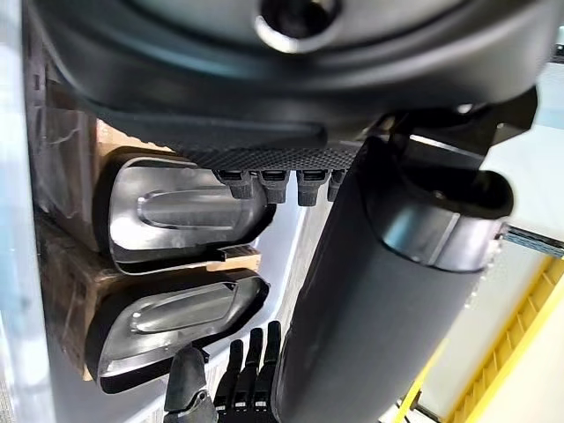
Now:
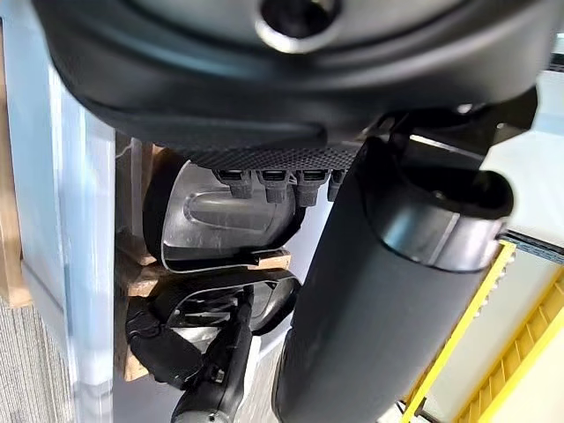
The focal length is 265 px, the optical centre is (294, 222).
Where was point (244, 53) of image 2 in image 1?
on the gripper
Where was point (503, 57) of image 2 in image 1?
on the gripper
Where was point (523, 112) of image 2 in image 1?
on the gripper
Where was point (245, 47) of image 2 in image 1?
on the gripper
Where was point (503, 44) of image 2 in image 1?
on the gripper
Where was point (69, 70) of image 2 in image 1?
on the gripper
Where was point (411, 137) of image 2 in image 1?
on the gripper
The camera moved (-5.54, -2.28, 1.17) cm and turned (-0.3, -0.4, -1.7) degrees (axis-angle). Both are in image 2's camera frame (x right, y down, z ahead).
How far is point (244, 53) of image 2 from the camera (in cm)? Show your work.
Match in image 1: it moves with the camera, so can't triangulate
Depth ~ 4.3 cm
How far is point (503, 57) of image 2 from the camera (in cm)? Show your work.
Match in image 1: it moves with the camera, so can't triangulate
Depth ~ 4.1 cm
